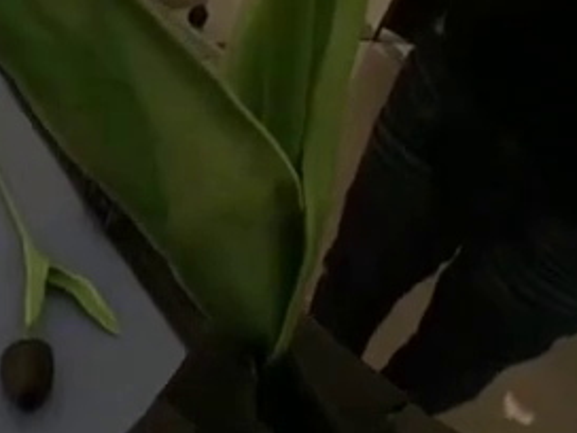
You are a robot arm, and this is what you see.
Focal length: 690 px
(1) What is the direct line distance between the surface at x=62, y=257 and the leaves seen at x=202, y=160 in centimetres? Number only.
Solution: 46.5
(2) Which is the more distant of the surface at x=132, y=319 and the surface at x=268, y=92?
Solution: surface at x=132, y=319
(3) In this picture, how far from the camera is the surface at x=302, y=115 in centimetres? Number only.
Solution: 9.9
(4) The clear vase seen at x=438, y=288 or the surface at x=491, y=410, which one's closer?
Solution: Not in frame
